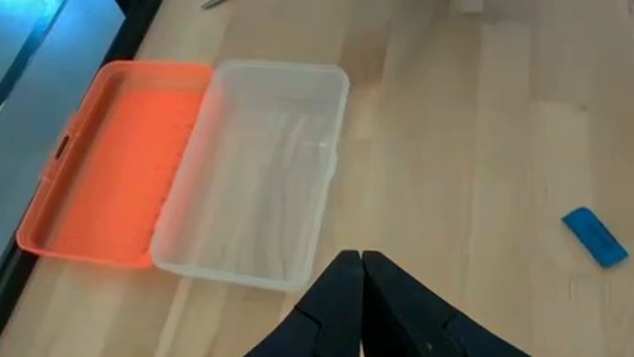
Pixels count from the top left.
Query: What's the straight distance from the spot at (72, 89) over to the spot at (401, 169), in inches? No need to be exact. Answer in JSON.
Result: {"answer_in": 71}
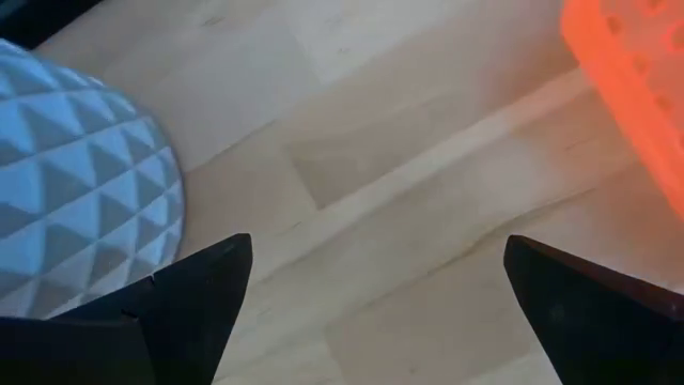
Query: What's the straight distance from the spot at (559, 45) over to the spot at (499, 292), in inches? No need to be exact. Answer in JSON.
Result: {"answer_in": 4}
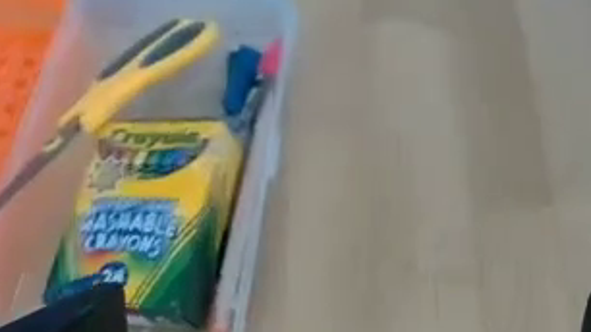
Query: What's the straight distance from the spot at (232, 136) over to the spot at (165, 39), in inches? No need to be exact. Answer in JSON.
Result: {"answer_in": 3}
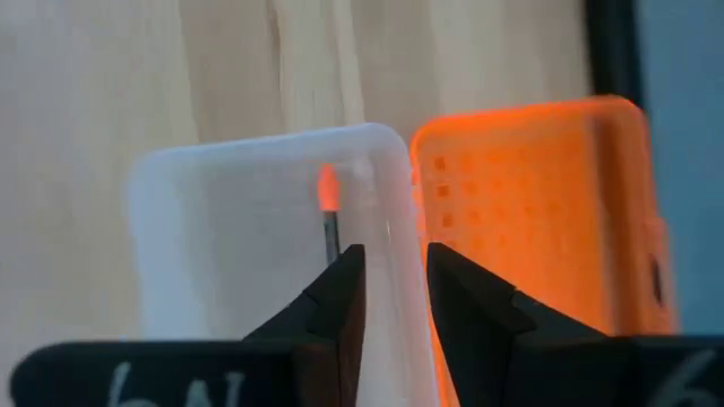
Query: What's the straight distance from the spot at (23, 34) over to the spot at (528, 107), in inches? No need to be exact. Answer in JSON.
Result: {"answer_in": 11}
